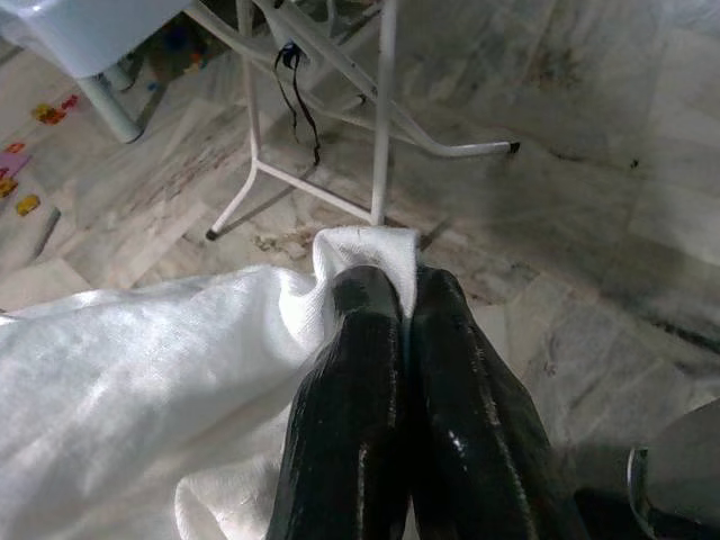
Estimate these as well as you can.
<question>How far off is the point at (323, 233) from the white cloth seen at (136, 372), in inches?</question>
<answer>1.9 in</answer>
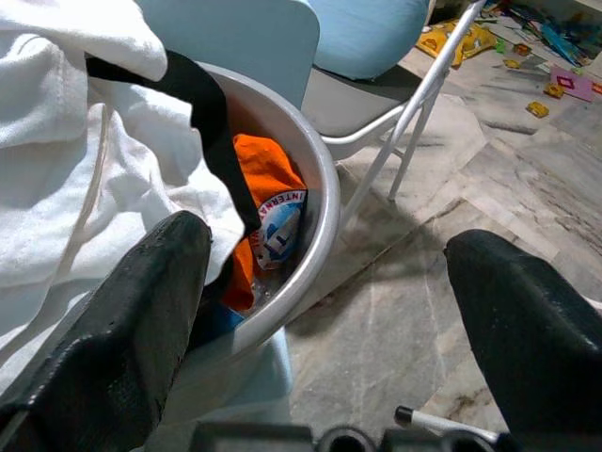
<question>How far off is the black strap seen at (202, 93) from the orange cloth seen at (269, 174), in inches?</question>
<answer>3.6 in</answer>
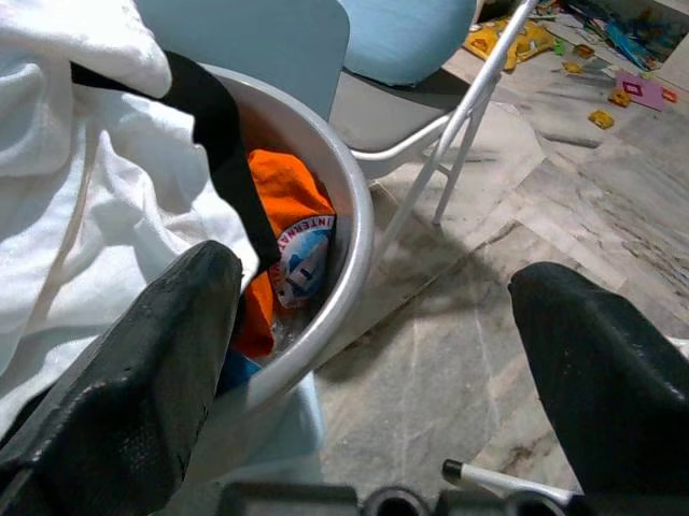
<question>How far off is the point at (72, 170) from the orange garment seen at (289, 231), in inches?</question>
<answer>6.5 in</answer>
